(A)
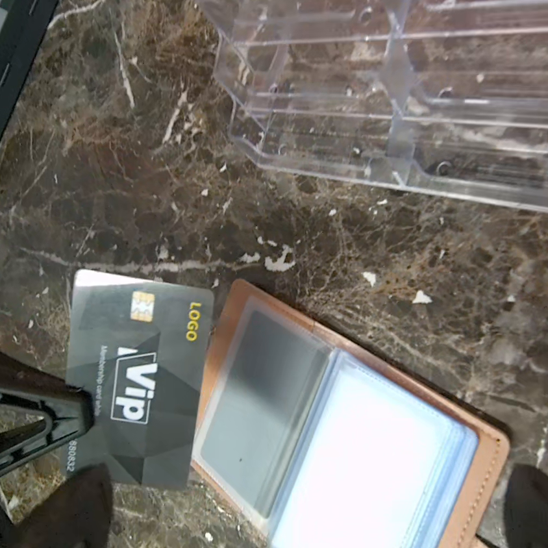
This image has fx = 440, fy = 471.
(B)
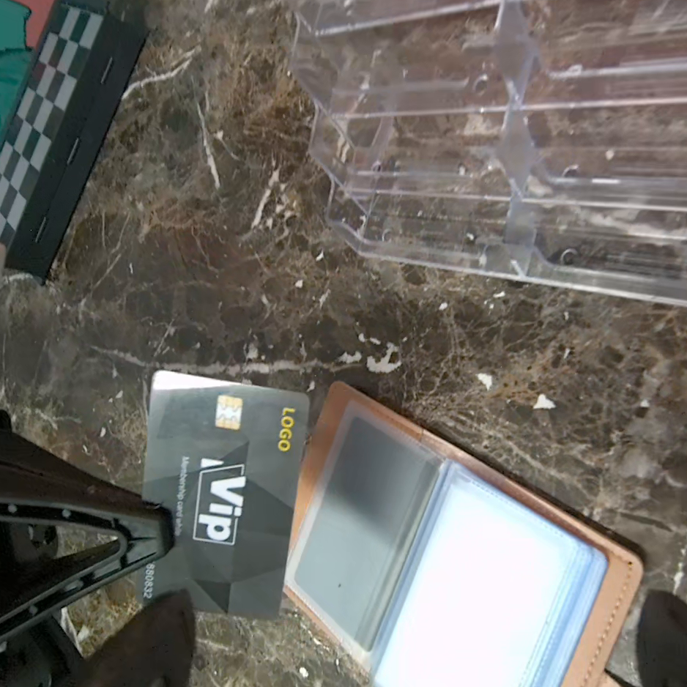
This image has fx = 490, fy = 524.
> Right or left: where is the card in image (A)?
Left.
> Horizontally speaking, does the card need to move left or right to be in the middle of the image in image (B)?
Right.
